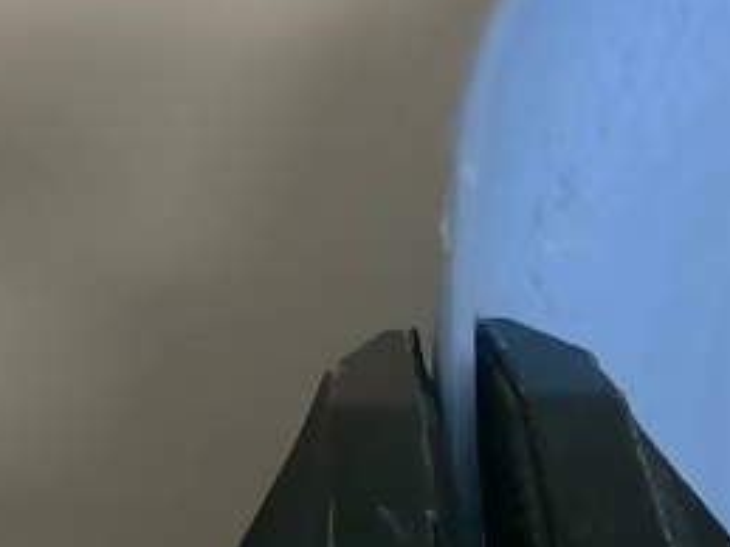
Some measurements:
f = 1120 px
Q1. Compute the depth of point (57,229) in camera coordinates.
A1. 5.6 in.

Q2. Depth comparison between point (534,289) and point (725,128): which is farther?
A2. Point (725,128).

Q3. How far back from the lens is point (635,342)?
A3. 4.7 in.

Q4. Depth estimate for point (443,503), please.
A4. 2.8 in.

Q5. depth from camera for point (587,472)
A5. 2.9 in.

Q6. Determine the distance from point (725,128) to point (393,503).
A6. 3.4 in.

